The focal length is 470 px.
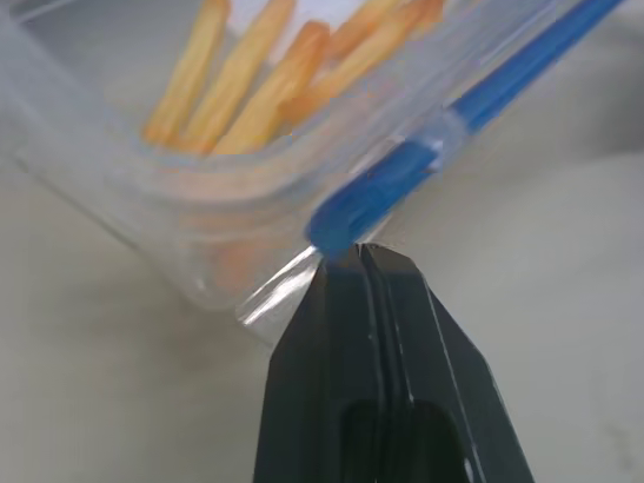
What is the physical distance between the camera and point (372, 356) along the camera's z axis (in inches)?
2.45

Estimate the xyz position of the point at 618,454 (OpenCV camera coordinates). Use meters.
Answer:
(0.099, 0.071, 0.154)

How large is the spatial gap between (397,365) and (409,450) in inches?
0.43

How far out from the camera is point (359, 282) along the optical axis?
0.074m

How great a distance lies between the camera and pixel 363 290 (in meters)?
0.072

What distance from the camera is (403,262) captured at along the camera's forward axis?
0.273 feet

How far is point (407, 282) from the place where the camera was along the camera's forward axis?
2.96 inches

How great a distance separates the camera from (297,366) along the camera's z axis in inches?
2.53

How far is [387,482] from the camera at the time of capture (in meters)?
0.064

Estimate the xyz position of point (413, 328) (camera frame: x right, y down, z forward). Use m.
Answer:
(0.013, 0.012, 0.067)

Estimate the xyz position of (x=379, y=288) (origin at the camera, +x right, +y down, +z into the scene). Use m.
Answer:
(0.009, 0.007, 0.072)

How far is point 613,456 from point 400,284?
0.133 m

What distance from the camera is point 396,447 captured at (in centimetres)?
6.1

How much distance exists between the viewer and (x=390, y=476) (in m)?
0.064
